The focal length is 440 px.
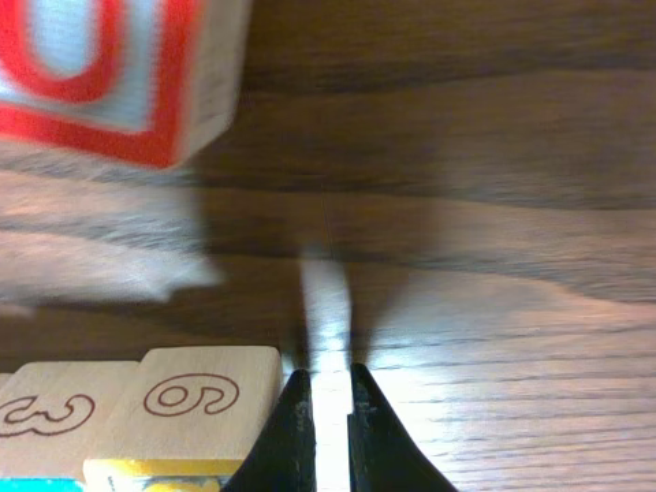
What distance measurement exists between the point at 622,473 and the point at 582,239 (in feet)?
0.23

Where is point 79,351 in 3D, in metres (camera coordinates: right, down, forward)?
(-0.056, 0.024, 0.098)

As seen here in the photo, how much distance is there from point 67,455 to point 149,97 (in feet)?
0.22

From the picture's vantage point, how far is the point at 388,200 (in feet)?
0.28

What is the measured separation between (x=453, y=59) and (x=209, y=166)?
0.05m

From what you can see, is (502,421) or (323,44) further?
(502,421)

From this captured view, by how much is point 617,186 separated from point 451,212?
0.102 feet

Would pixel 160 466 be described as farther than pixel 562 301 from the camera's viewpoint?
No

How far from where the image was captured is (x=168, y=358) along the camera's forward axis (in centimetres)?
9.5

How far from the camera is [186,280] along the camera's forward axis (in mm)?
91

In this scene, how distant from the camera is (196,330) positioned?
0.10 meters

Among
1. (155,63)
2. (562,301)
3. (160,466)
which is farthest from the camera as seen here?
(562,301)

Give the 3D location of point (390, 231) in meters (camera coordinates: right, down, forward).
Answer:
(0.012, -0.003, 0.088)

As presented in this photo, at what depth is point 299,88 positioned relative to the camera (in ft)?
0.25

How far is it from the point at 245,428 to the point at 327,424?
3.5cm

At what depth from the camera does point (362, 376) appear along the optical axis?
0.09 meters

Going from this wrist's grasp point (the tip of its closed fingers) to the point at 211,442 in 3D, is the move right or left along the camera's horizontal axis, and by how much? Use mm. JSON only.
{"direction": "left", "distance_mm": 17}

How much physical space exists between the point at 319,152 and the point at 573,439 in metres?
0.09

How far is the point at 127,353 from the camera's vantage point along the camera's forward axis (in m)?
0.10

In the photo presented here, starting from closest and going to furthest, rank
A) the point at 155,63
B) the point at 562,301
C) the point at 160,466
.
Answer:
the point at 155,63 → the point at 160,466 → the point at 562,301

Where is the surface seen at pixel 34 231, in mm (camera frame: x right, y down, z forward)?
(-59, -3, 87)

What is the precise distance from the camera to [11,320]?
0.10 m

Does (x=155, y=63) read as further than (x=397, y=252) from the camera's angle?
No

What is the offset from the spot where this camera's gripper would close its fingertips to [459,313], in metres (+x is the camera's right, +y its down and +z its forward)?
(0.031, -0.020, 0.000)

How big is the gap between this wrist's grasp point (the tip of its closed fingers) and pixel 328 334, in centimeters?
1.6

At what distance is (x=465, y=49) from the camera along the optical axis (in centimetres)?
7.5
